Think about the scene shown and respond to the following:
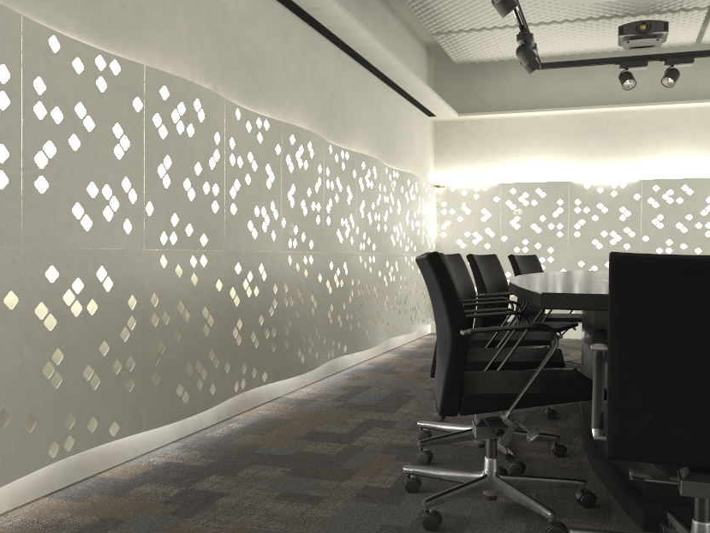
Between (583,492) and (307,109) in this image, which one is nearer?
(583,492)

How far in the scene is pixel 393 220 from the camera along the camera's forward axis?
5755mm

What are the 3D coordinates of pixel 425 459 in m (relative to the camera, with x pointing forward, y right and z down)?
(2.70, 0.25, 0.68)

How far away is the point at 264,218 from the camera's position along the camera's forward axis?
358cm

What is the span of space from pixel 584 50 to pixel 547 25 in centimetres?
86

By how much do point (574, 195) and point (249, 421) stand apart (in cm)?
439

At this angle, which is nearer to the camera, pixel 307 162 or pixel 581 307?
pixel 581 307

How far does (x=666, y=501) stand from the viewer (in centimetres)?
208

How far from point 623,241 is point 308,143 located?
12.0 feet

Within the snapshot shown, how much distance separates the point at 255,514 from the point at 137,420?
2.33 ft

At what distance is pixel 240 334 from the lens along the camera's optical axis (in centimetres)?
339

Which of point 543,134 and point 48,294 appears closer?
point 48,294

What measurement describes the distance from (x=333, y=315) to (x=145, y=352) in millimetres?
1967

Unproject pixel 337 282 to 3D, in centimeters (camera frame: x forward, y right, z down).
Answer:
(477, -11, 10)

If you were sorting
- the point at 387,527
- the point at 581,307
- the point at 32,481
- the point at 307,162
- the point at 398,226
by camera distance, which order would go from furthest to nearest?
the point at 398,226 > the point at 307,162 > the point at 32,481 > the point at 387,527 > the point at 581,307

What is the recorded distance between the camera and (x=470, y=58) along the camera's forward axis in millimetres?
6793

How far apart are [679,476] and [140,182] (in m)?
1.90

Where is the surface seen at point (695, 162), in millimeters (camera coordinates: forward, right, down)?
(6610, 2911, -889)

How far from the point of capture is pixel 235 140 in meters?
3.34

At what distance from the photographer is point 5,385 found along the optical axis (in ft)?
6.73

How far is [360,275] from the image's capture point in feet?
16.5

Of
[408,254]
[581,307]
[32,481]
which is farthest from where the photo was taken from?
[408,254]

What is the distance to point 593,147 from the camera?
22.5 feet
